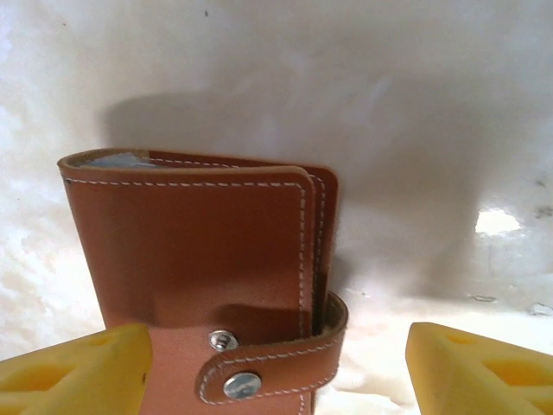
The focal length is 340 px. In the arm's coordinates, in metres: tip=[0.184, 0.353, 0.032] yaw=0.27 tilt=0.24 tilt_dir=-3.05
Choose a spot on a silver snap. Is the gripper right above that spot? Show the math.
Silver snap: pixel (243, 385)
Spot straight below the gripper: (278, 339)
Offset right in the image ≈ -0.008 m
Offset up in the image ≈ -0.009 m
Image right, in the arm's axes = (cos(yaw), sin(yaw)) = (cos(0.27), sin(0.27)) = (0.964, 0.267)
Image up, in the arm's axes = (-sin(yaw), cos(yaw)) = (-0.267, 0.964)
Move = offset right × image right + offset up × image up = -0.008 × (0.964, 0.267) + (-0.009) × (-0.267, 0.964) = (-0.005, -0.011) m
Target = tip + move = (0.184, 0.353) + (-0.005, -0.011) = (0.179, 0.342) m
Length of the move = √((-0.005)² + (-0.011)²) = 0.012 m
Lined up (within 0.02 m)? 0.012 < 0.02, so yes
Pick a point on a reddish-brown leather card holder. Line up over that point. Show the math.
Reddish-brown leather card holder: pixel (208, 248)
Spot straight below the gripper: (278, 339)
Offset right in the image ≈ -0.018 m
Offset up in the image ≈ 0.027 m
Image right, in the arm's axes = (cos(yaw), sin(yaw)) = (cos(0.27), sin(0.27)) = (0.964, 0.267)
Image up, in the arm's axes = (-sin(yaw), cos(yaw)) = (-0.267, 0.964)
Move = offset right × image right + offset up × image up = -0.018 × (0.964, 0.267) + 0.027 × (-0.267, 0.964) = (-0.025, 0.021) m
Target = tip + move = (0.184, 0.353) + (-0.025, 0.021) = (0.159, 0.374) m
Length of the move = √((-0.025)² + 0.021²) = 0.033 m
Already lined up (within 0.02 m)? 0.033 ≥ 0.02, so no
